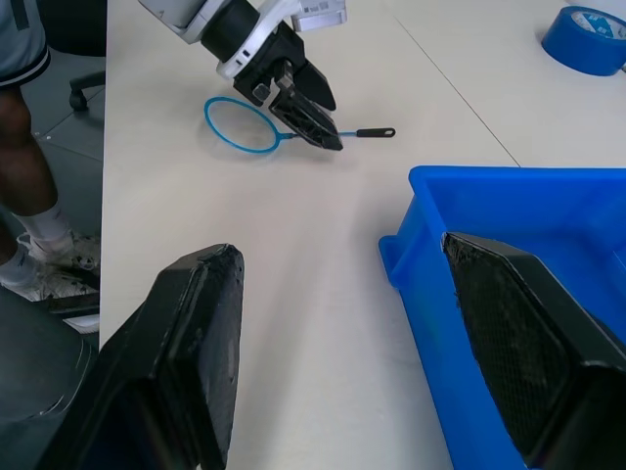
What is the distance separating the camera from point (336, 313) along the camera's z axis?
0.858 ft

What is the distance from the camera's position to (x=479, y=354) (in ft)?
0.27

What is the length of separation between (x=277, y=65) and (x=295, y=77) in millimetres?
28

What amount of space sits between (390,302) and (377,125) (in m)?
0.20

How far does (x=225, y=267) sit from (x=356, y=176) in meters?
0.27

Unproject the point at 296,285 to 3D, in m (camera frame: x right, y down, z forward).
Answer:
(-0.012, 0.037, 0.270)

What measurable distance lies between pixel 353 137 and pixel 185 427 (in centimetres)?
33.8

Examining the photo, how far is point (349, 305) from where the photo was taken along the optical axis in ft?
0.87

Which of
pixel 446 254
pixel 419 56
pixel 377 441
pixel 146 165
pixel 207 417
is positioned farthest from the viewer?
pixel 419 56

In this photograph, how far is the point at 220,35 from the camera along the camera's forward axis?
277 mm

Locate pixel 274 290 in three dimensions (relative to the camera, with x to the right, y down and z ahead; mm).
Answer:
(-27, 40, 263)

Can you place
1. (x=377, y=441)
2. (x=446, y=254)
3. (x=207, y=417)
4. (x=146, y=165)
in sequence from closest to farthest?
(x=207, y=417), (x=446, y=254), (x=377, y=441), (x=146, y=165)

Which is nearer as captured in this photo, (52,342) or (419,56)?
(52,342)

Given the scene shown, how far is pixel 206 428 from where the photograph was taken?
0.06 meters

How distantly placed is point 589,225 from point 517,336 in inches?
12.54

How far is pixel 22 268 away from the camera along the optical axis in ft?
2.76

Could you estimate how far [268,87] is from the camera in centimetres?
31.3

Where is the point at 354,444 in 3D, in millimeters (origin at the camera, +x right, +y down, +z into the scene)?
(23, 119, 214)

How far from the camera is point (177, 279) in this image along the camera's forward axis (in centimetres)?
7.0

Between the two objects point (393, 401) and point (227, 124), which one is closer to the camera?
point (393, 401)

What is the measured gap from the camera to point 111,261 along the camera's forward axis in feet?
0.85

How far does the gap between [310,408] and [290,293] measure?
75mm

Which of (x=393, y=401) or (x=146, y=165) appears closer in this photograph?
(x=393, y=401)
